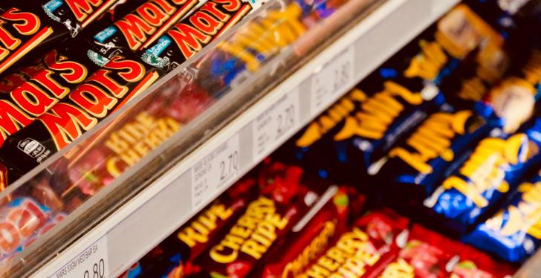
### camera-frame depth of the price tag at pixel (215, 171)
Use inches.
Estimated at 37.1 in.

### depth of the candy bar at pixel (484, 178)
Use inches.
Estimated at 48.5 in.

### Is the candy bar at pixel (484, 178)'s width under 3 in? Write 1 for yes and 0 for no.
1

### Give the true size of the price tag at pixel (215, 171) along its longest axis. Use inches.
It measures roughly 2.5 in.

